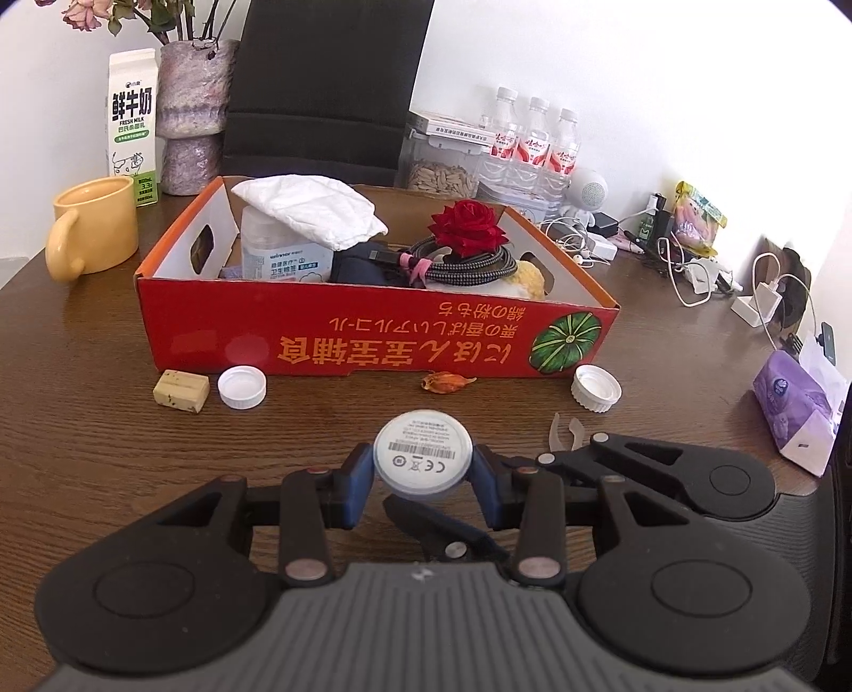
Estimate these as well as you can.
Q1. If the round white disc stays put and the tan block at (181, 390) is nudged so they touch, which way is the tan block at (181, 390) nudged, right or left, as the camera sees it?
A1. right

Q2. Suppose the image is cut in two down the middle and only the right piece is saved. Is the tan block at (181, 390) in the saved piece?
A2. no

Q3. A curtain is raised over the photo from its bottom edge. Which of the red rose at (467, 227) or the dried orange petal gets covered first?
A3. the dried orange petal

